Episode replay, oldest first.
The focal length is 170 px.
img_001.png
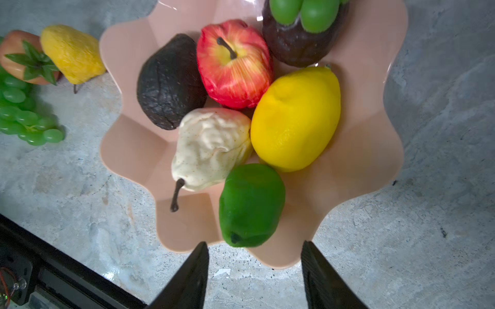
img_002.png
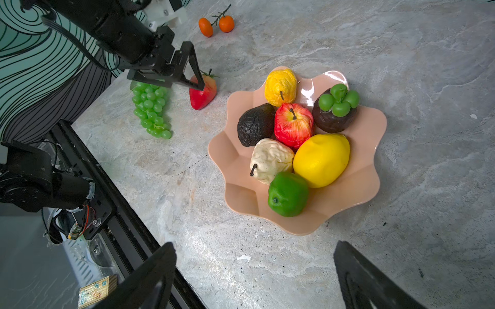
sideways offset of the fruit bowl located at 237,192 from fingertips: 22 mm left
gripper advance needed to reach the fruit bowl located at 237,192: 144 mm
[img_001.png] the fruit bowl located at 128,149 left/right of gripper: Left
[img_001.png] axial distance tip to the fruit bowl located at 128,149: 89 mm
